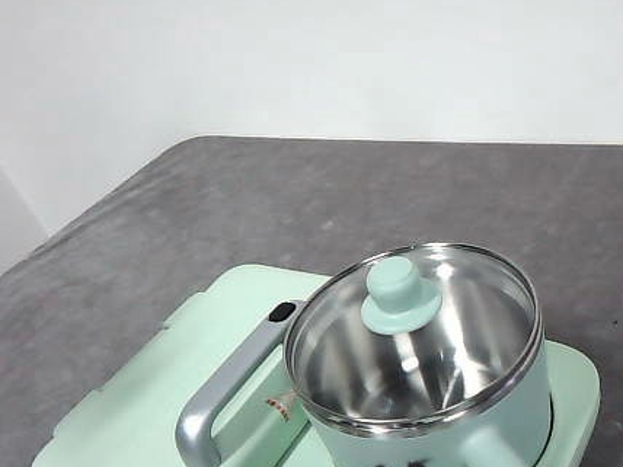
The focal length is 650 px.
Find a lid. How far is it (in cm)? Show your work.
Position in the image: (424, 332)
Edges: (291, 380), (534, 299)
Span in pixels = √((534 - 291)² + (380 - 299)²) = 256 px
Real span ≈ 14.9 cm
Distance = focal length × real span / span in pixels = 650 × 14.9 / 256 = 37.8 cm
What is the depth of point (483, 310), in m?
0.40
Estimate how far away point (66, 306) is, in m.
0.78
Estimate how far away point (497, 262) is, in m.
0.40
